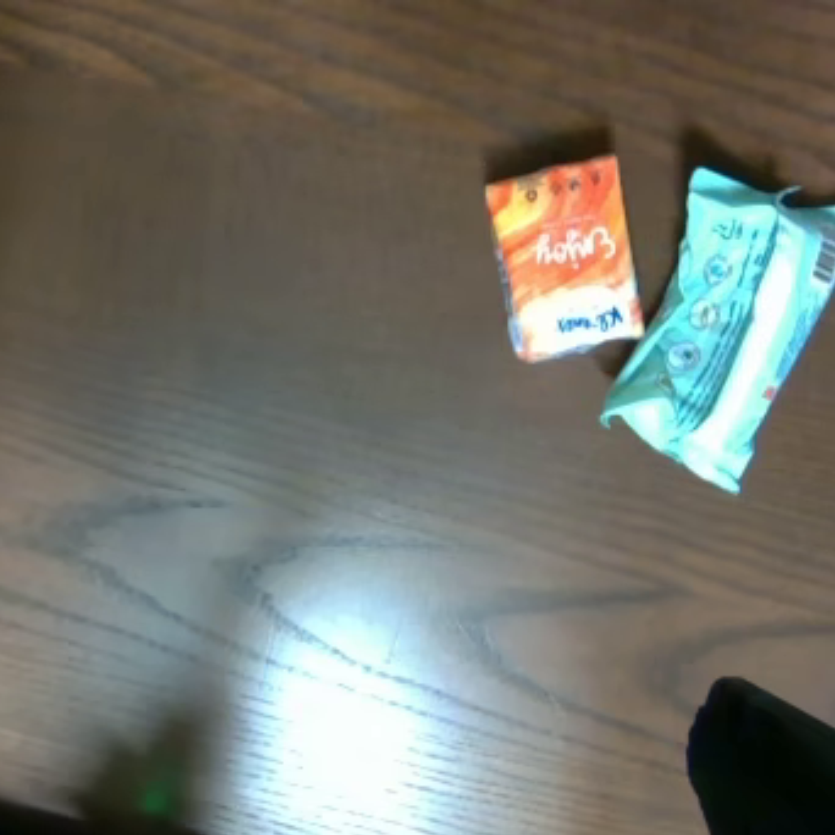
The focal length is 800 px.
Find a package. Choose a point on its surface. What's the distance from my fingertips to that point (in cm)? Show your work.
Where the fingertips would meet: at (300, 721), depth ≈ 9.5 cm
Package: at (767, 252), depth ≈ 32.0 cm
Forward = object depth − fingertip depth = 32.0 − 9.5 = 22.5 cm
Right of the fingertips ≈ 18.7 cm
Down from the fingertips ≈ -11.0 cm
Distance = √(forward² + right² + down²) = √(22.5² + 18.7² + (-11.0)²) = 31.3 cm
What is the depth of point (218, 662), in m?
0.400
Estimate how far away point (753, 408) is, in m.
0.333
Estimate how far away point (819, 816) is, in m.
0.073
